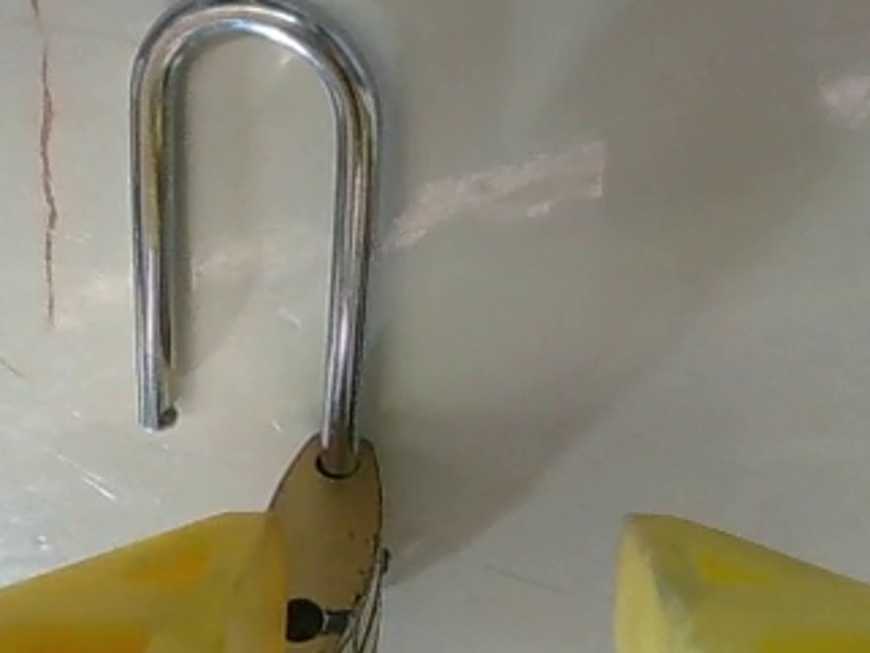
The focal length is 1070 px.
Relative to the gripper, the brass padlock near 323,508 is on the left.
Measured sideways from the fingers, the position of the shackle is 2.3 centimetres to the left.
